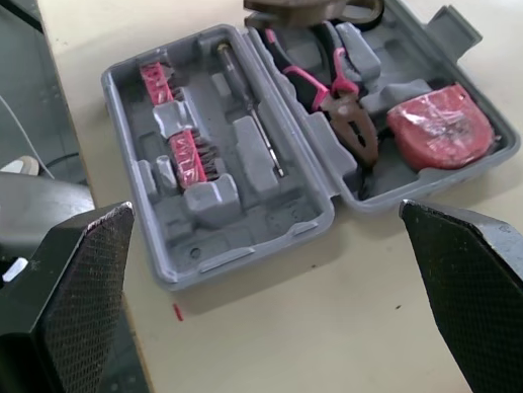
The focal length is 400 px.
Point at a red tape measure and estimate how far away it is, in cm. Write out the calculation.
Pixel: (439, 128)
Edges: (399, 149), (482, 112)
Size in pixels = √((482 - 399)² + (149 - 112)²) = 91 px
Real size ≈ 5.9 cm
Depth = focal length × real size / size in pixels = 400 × 5.9 / 91 = 25.9 cm
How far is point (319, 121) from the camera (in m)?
0.280
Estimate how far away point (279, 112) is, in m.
0.282
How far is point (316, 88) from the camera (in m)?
0.288
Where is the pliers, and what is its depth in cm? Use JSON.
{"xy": [334, 93], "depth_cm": 29.5}
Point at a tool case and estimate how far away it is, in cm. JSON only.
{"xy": [212, 264], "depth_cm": 23.6}
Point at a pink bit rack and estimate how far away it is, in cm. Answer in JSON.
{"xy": [177, 138], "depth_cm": 29.0}
